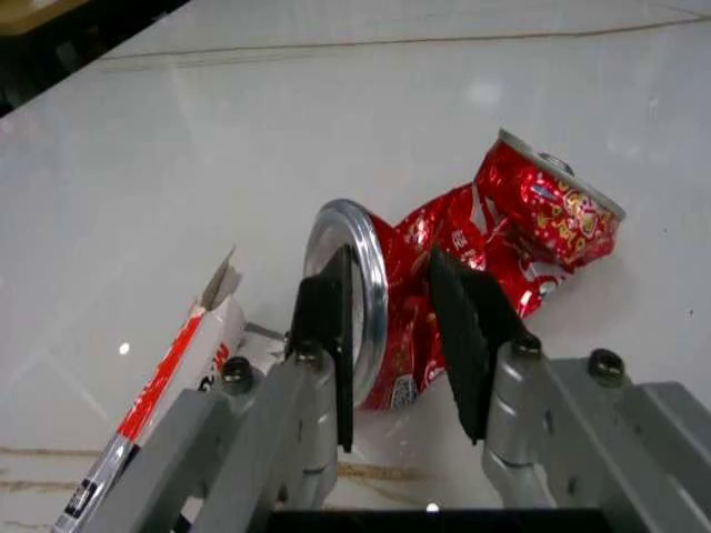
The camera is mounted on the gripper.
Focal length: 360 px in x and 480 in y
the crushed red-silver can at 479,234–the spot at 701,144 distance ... 13.8cm.
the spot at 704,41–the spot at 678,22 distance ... 2.9cm.
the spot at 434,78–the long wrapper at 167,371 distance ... 24.7cm.
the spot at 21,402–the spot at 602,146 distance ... 31.9cm.
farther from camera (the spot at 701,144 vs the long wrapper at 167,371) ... The spot at 701,144.
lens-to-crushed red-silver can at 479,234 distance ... 15.5cm.
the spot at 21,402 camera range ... 17.2cm.
